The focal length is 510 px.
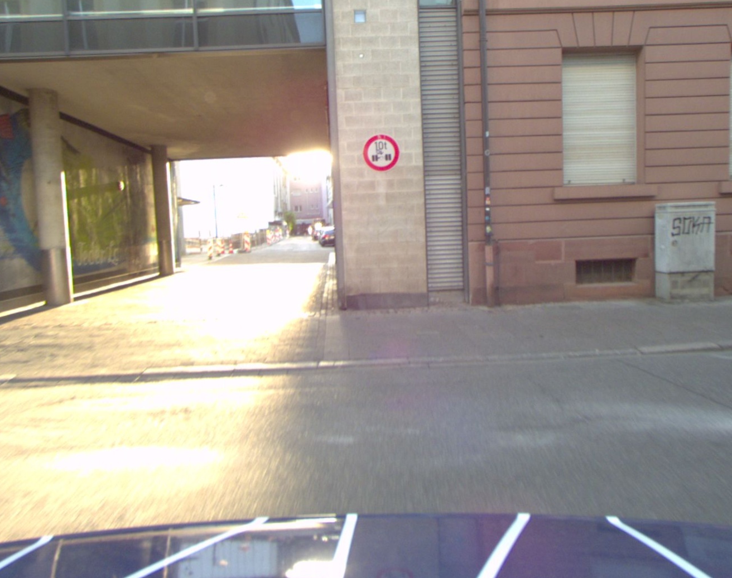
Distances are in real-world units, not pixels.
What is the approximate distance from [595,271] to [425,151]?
3293 millimetres

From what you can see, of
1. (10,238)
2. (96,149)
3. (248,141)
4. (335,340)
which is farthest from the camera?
(248,141)

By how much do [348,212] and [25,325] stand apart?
590 centimetres

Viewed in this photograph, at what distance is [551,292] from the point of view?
26.7 feet

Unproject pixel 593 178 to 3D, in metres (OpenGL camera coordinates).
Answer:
(3.66, 1.79, -8.21)

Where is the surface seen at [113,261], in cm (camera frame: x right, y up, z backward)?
(-702, 79, -1390)

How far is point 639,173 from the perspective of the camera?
8230mm

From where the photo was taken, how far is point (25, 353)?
6.91 metres

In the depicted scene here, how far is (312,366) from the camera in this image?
19.7 ft

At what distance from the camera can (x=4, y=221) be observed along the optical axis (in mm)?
9286

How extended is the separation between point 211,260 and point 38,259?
15735mm

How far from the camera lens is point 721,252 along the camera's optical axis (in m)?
8.20

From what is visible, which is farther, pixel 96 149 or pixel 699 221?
pixel 96 149

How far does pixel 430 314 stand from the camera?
8347 millimetres

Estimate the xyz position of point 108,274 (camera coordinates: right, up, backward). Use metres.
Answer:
(-6.97, 0.42, -13.56)

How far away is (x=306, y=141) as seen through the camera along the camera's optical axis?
1599 cm

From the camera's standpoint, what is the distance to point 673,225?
25.4 feet

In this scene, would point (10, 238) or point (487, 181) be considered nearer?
point (487, 181)

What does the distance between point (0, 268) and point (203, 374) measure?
6.08 meters

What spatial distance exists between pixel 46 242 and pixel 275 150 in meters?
9.34

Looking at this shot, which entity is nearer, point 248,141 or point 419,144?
point 419,144

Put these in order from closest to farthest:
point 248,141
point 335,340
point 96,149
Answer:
point 335,340, point 96,149, point 248,141

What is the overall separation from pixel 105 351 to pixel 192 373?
1.86 meters
